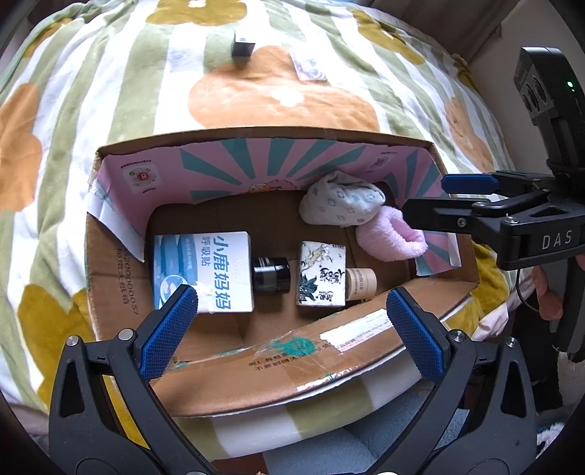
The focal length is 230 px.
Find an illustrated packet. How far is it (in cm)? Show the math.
Pixel: (322, 274)
Endpoints: (320, 307), (323, 242)
Span in the image = √((323 − 320)² + (307 − 242)²) = 65 px
Actual span ≈ 6.3 cm
Distance = focal length × actual span ÷ span in the image = 230 × 6.3 ÷ 65 = 22.3 cm
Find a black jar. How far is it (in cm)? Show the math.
Pixel: (270, 274)
Endpoints: (271, 258), (272, 294)
Span in the image = √((272 − 271)² + (294 − 258)²) = 36 px
Actual span ≈ 3.2 cm
Distance = focal length × actual span ÷ span in the image = 230 × 3.2 ÷ 36 = 20.4 cm
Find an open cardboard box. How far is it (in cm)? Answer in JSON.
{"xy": [329, 369], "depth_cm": 11.8}
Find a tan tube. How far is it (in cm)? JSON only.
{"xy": [360, 279], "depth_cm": 21.5}
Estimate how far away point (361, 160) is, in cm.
20.6
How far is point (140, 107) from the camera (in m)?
0.23
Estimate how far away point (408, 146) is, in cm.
20.6
